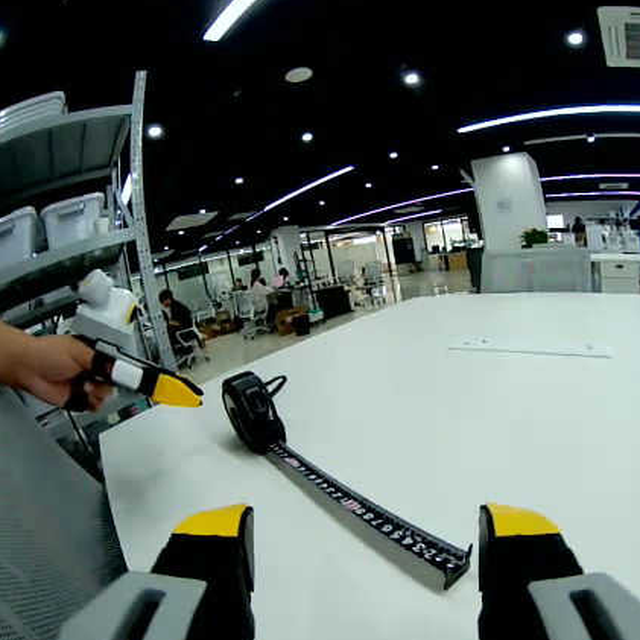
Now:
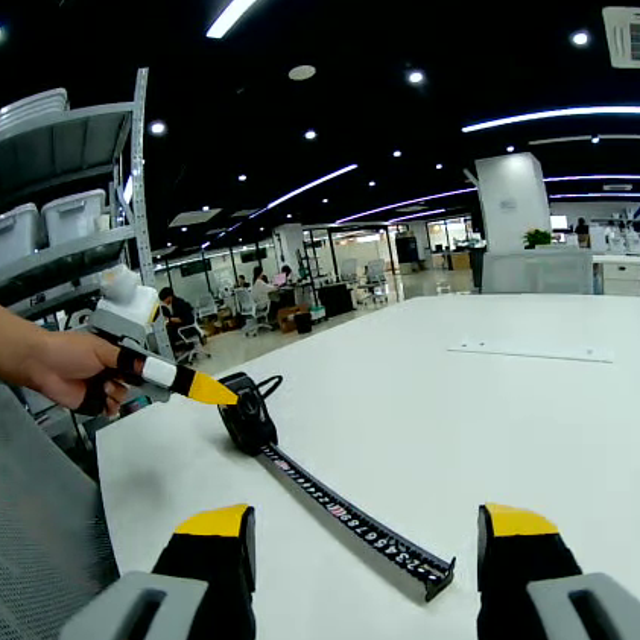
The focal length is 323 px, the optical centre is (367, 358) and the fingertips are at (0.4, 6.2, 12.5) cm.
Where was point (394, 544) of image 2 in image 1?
[410, 535]
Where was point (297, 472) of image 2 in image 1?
[308, 468]
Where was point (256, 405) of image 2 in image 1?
[265, 403]
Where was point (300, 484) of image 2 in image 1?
[312, 480]
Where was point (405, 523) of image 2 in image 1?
[418, 515]
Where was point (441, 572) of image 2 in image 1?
[458, 560]
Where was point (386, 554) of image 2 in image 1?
[403, 544]
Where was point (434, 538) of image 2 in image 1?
[447, 529]
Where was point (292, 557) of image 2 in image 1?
[300, 553]
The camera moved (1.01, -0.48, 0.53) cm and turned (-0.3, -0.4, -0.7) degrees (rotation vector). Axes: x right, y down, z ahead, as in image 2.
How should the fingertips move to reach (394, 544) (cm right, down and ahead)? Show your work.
Match in image 1: (410, 535)
Lens distortion: too large to triangulate
Depth ≈ 18.2 cm
Right of the camera ≈ 1.7 cm
Down from the camera ≈ 12.0 cm
From the fingertips = (right, down, depth) - fingertips = (1.7, 12.0, 18.2) - (0.4, 6.2, 12.5) = (1.3, 5.8, 5.7) cm
Between the fingers? no
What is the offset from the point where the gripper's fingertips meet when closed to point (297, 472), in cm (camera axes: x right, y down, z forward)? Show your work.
Match in image 1: (308, 468)
Lens distortion: too large to triangulate
Depth ≈ 28.5 cm
Right of the camera ≈ -6.6 cm
Down from the camera ≈ 10.7 cm
From the fingertips = (right, down, depth) - fingertips = (-6.6, 10.7, 28.5) - (0.4, 6.2, 12.5) = (-7.0, 4.5, 16.0) cm
Between the fingers? no
